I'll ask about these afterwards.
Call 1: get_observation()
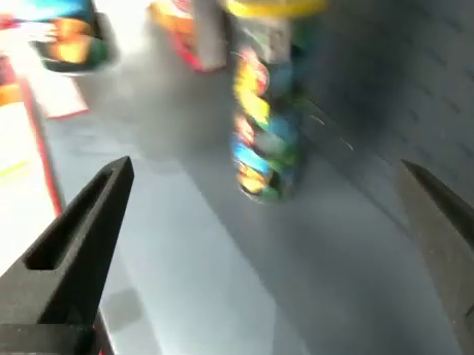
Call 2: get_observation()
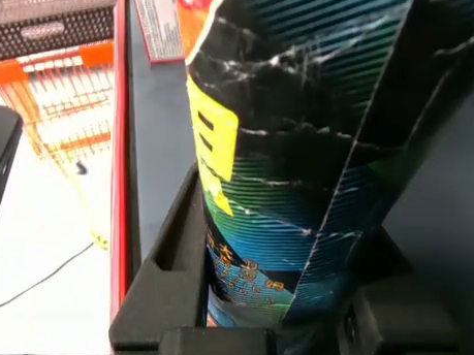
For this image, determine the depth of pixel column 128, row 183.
About 9.4 inches.

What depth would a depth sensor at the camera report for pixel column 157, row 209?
Close to 8.7 inches.

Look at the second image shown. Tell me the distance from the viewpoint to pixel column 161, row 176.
Approximately 9.5 inches.

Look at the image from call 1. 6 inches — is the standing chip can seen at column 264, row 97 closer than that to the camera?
No

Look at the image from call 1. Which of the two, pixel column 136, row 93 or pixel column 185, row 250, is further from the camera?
I'd go with pixel column 136, row 93.

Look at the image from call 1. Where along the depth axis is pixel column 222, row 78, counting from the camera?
Its depth is about 19.8 inches.

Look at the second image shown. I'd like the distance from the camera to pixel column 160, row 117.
Roughly 11.5 inches.

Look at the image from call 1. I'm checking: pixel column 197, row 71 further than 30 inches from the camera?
No

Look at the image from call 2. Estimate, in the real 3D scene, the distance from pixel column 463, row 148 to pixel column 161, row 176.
About 8.7 inches.

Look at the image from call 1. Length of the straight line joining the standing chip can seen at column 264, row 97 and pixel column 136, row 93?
Just about 11.6 inches.

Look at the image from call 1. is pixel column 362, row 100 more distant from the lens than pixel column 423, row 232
Yes

